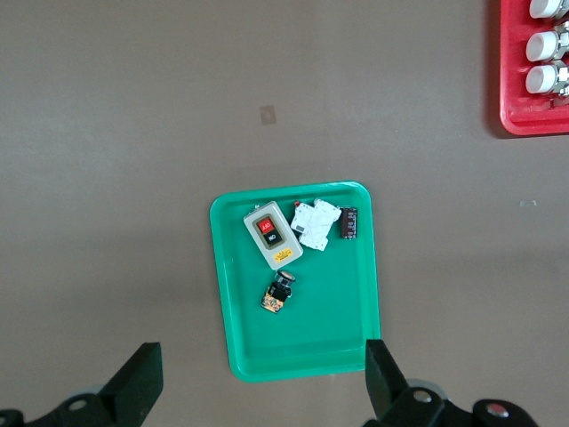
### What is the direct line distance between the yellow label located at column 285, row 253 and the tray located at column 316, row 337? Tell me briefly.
0.18 m or so.

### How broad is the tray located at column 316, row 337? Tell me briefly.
That'd be about 0.26 m.

